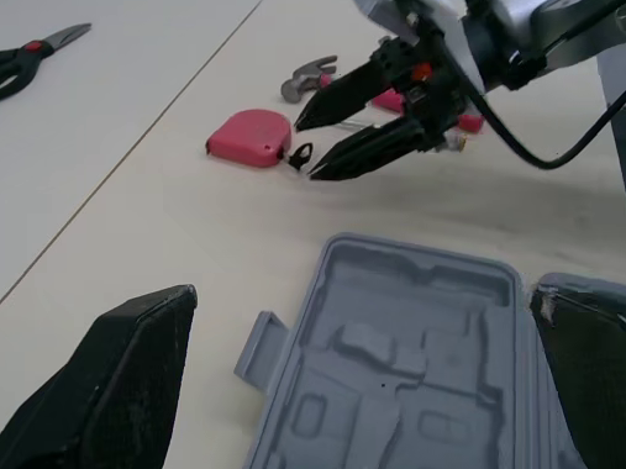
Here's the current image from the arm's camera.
Guess how far pixel (187, 323) is from the lens. [metres] Just the number.
=> 0.096
Guess how far pixel (603, 15) is from the lens. [metres] Just the number.
=> 0.262
Guess how far pixel (395, 47) is from the lens. [metres] Just the number.
=> 0.295
Guess how far pixel (414, 204) is from the lens. [metres] Just the number.
=> 0.360
Guess how far pixel (288, 349) is from the lens. [metres] Just the number.
=> 0.250
Guess how far pixel (230, 53) is from the lens. [metres] Just the number.
=> 0.532
I want to know how far pixel (558, 467) is from the camera. [metres] Just the number.
=> 0.214
How far are pixel (230, 53) and pixel (558, 467) from each other? [metres] Just the number.
=> 0.482
